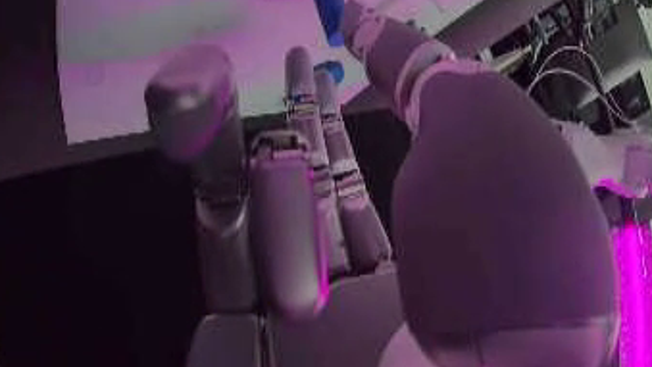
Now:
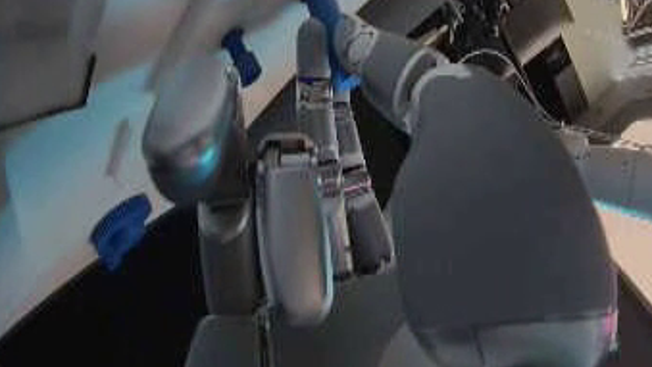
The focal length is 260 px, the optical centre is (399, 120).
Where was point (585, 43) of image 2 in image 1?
out of view
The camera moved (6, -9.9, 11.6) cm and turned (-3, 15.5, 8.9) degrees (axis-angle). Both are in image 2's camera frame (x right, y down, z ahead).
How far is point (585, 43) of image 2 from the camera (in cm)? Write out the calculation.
Match in image 1: out of view, so can't triangulate
Depth ~ 277.3 cm
